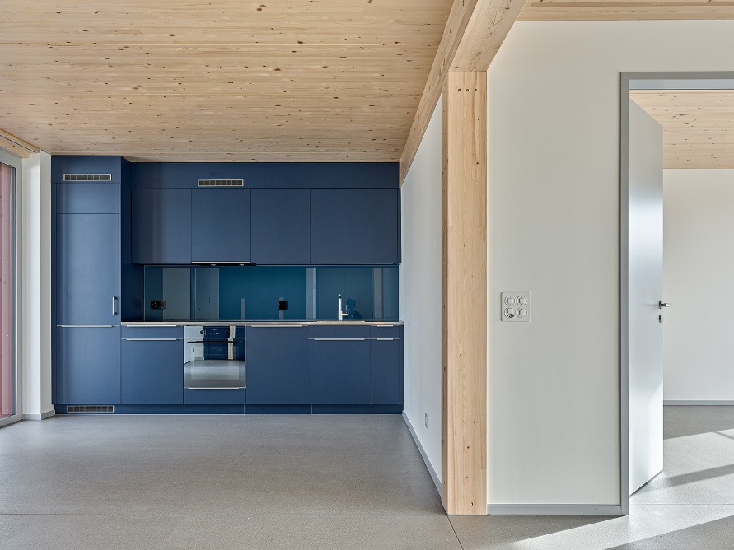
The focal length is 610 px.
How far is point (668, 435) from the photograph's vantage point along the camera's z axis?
15.7ft

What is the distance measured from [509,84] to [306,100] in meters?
1.63

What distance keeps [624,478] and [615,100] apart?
1.89 meters

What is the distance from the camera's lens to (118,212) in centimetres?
595

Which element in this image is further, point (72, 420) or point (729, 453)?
point (72, 420)

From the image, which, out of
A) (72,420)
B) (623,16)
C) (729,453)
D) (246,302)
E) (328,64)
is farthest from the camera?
(246,302)

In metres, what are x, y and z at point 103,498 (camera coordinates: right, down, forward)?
(-1.44, 1.22, 3.38)

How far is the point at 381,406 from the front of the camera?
5.95 metres

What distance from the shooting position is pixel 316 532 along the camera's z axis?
2890 millimetres

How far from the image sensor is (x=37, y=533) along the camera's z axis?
2.89m

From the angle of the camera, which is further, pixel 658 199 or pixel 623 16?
pixel 658 199

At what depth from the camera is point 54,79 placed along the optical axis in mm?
3857

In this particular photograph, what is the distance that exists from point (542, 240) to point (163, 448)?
314 centimetres

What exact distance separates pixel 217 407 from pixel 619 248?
13.8 feet

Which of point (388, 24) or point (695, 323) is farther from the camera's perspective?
point (695, 323)

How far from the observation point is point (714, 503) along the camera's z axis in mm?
3243

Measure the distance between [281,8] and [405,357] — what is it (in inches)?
142

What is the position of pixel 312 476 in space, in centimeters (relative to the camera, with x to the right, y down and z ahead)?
(-34, 125, 380)

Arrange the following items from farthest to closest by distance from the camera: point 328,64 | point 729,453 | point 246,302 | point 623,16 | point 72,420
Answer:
point 246,302 > point 72,420 > point 729,453 > point 328,64 > point 623,16

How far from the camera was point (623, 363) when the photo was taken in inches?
120

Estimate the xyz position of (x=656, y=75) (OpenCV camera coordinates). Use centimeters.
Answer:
(146, -101, 308)

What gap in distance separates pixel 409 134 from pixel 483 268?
2386 millimetres

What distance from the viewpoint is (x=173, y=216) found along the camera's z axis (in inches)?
244
